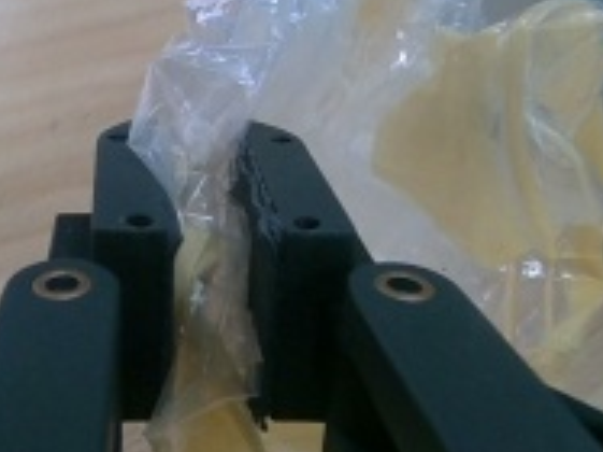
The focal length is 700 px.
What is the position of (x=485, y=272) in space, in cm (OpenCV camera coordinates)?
(3.4, 0.9, 14.7)

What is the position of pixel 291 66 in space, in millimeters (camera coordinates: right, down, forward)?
(-2, -30, 133)

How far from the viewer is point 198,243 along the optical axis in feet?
0.325

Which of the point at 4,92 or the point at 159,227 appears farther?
the point at 4,92

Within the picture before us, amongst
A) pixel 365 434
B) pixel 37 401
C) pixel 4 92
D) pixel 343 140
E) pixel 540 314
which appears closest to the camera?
pixel 37 401

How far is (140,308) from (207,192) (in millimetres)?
26

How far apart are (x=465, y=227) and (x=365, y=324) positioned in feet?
0.240

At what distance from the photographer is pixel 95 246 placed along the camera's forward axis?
0.271ft

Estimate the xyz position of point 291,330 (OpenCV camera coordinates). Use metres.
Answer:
(-0.002, 0.013, 0.086)

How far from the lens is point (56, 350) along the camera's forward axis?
64 mm

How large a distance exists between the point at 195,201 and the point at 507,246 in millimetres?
72

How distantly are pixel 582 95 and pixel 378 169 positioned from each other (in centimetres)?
4.4

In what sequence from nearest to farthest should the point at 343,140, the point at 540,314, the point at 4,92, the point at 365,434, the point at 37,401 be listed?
the point at 37,401
the point at 365,434
the point at 343,140
the point at 540,314
the point at 4,92

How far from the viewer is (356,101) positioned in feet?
0.455

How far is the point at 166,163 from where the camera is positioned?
0.106 meters

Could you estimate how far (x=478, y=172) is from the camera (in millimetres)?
143

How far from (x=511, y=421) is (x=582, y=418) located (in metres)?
0.014

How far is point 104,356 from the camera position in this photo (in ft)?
0.210

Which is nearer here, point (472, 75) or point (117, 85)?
point (472, 75)

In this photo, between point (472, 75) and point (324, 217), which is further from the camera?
point (472, 75)

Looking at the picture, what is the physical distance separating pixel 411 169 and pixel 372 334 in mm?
72

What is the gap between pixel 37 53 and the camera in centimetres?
23.3

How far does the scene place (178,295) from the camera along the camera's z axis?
95mm
